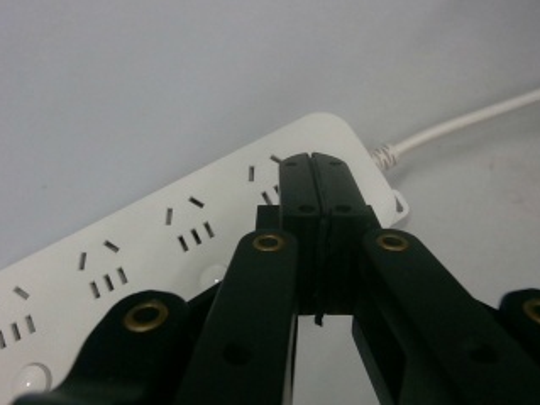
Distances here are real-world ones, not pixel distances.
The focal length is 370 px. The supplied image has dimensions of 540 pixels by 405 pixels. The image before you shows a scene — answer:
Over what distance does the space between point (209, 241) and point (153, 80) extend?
119mm

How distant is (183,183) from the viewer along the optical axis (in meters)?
0.173

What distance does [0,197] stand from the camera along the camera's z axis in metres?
0.211

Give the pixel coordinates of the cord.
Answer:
(510, 104)

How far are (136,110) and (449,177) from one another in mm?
184

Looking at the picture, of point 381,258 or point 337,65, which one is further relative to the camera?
point 337,65

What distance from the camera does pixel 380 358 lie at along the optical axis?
6.8 cm

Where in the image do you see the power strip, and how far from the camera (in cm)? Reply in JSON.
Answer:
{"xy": [121, 260], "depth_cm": 16.5}

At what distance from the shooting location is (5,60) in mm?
238

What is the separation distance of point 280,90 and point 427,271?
17.5 centimetres

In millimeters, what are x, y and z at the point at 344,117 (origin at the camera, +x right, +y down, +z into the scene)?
(43, -49, 211)

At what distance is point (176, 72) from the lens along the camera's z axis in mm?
227

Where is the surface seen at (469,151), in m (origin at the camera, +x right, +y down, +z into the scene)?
(0.112, -0.028, 0.201)

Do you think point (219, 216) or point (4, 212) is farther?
point (4, 212)

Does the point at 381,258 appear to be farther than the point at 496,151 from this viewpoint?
No

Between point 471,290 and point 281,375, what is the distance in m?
0.167

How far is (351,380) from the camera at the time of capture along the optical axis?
0.567 feet

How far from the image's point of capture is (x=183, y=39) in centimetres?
23.4

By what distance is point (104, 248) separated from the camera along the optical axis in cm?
16.7
